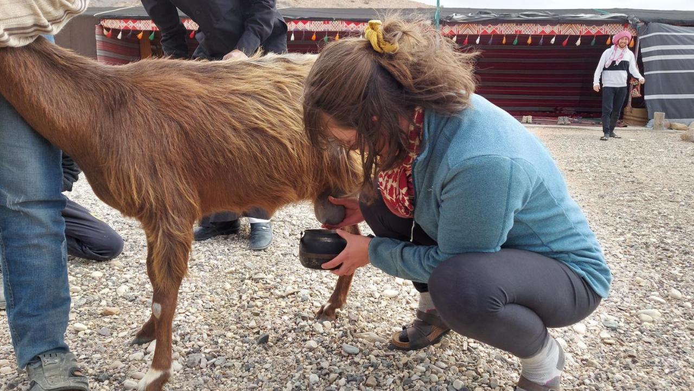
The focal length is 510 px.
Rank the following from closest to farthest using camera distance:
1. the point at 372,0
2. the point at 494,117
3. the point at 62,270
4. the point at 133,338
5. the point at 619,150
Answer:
1. the point at 494,117
2. the point at 62,270
3. the point at 133,338
4. the point at 619,150
5. the point at 372,0

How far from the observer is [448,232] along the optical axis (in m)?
1.68

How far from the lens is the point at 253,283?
3199 millimetres

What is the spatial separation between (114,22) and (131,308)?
11.3 meters

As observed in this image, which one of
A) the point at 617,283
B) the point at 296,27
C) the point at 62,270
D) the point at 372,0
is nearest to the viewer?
the point at 62,270

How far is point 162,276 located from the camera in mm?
2117

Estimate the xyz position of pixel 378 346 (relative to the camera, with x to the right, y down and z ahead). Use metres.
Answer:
(0.15, 0.74, 2.50)

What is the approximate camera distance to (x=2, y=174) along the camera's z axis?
186 cm

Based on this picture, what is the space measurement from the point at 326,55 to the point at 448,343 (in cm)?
158

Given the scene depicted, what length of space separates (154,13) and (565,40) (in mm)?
11866

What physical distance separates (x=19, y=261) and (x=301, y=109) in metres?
1.34

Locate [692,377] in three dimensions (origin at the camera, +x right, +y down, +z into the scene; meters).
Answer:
(1.48, 0.78, 2.19)

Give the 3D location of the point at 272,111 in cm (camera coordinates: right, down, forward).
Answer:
(-36, -40, 244)

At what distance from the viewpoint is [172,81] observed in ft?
7.51

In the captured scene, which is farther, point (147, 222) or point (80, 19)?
point (80, 19)

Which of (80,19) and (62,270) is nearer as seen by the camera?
(62,270)

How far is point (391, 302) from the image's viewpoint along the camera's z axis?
297cm

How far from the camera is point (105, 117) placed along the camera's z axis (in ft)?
6.80

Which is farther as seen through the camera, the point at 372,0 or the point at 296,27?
the point at 372,0

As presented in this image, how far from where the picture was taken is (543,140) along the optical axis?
32.9ft

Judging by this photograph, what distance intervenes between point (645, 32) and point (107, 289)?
1339 centimetres

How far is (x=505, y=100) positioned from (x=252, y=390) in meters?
15.2

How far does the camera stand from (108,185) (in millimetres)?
2129
